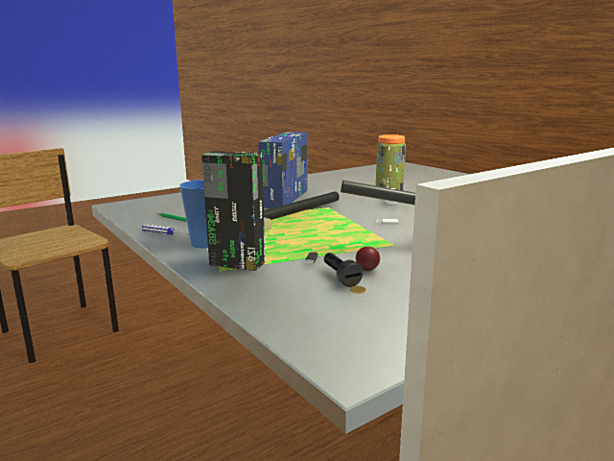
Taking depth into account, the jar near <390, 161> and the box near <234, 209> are 571 mm apart.
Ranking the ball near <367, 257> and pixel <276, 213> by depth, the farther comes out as pixel <276, 213>.
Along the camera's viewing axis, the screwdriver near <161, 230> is 996 mm out.
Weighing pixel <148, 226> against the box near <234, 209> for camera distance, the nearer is the box near <234, 209>.
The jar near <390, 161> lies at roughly 1242 mm from the camera.
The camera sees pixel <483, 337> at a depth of 400 mm.
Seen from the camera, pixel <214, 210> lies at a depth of 803 mm.
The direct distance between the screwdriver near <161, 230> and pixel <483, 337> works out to 740 mm.
